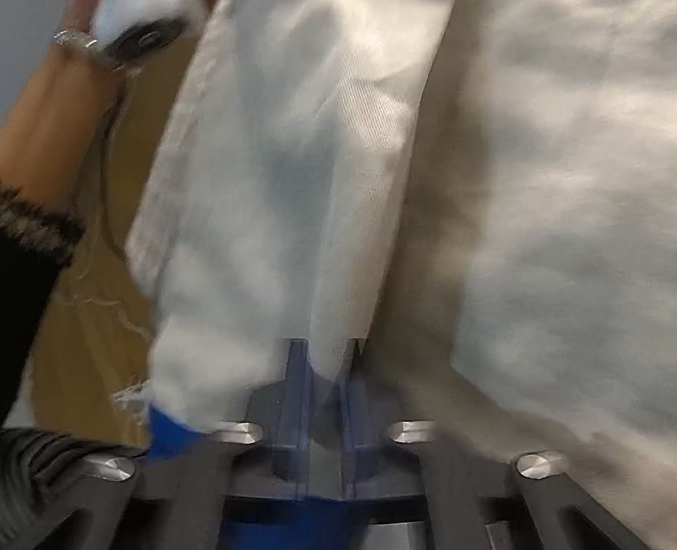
point [608, 222] camera distance (centimetres)	8
true distance point [608, 222] to point [522, 257] (centimetres)	2
relative depth point [522, 257] wrt point [530, 465] (centimetres)	3
point [403, 446] range from camera (centimetres)	8
